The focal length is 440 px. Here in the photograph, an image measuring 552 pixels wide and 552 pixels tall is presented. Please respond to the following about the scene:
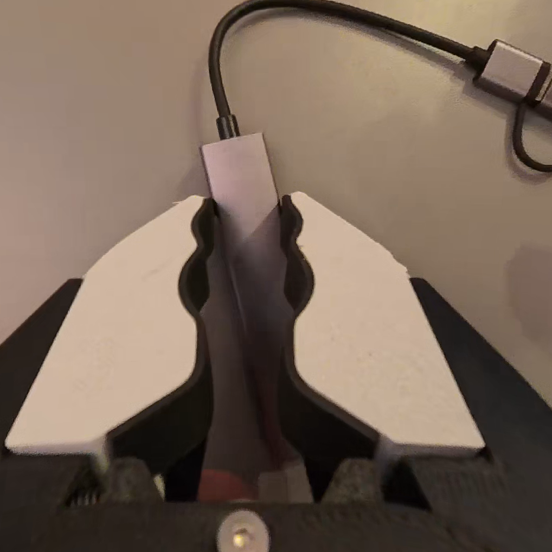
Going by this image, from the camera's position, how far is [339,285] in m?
0.093

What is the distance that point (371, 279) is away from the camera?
0.311 feet

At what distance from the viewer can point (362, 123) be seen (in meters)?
0.159

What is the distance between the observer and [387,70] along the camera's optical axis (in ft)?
0.527

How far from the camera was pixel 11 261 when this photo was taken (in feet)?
0.459

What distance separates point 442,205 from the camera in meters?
0.164

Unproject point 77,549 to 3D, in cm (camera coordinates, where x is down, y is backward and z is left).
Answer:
(3.0, -5.0, 2.2)

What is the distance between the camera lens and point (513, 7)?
168 millimetres

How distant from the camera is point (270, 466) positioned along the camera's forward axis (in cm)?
15.4

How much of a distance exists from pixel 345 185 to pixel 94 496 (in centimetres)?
12.5

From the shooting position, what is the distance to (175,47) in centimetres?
14.8

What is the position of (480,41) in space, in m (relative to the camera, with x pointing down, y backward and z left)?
(-0.092, -0.166, -0.079)

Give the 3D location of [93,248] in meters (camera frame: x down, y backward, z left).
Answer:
(-0.011, -0.144, 0.062)
